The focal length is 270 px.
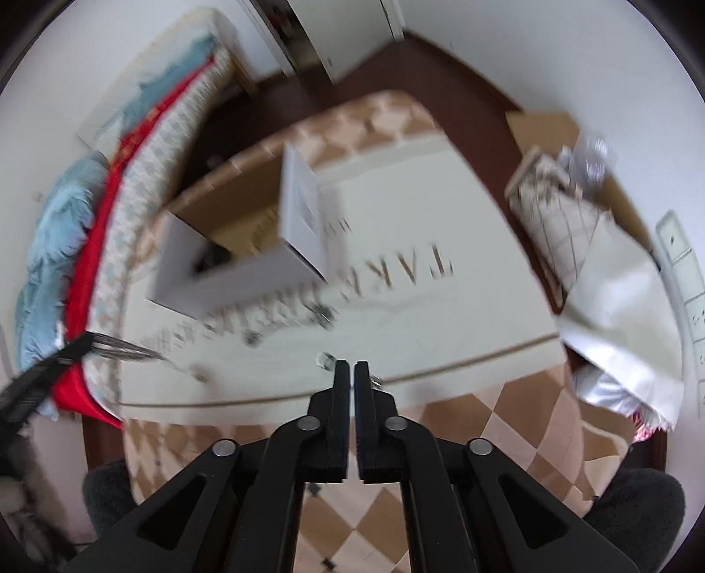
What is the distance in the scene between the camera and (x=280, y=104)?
1.289 meters

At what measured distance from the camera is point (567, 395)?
0.149 meters

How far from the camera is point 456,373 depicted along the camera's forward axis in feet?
0.612

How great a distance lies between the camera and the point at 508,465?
2.07 inches

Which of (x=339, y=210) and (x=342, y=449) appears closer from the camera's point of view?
(x=342, y=449)

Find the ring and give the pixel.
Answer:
(325, 361)

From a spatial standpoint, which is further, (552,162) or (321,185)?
(552,162)

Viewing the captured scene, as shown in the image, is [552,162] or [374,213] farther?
[552,162]

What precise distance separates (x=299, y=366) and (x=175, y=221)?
0.236 meters

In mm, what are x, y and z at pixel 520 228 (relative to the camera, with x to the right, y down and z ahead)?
(450, -189, 604)

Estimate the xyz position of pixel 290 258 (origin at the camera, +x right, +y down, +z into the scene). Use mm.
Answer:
(-46, -31, 200)

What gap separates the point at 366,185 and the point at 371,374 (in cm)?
19.0

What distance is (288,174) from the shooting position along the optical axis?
208 mm

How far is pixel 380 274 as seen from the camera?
0.231 meters

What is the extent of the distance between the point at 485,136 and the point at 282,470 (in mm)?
1087

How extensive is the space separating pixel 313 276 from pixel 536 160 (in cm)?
57.0

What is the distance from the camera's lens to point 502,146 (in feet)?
2.436

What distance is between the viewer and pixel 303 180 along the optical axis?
23.9 cm
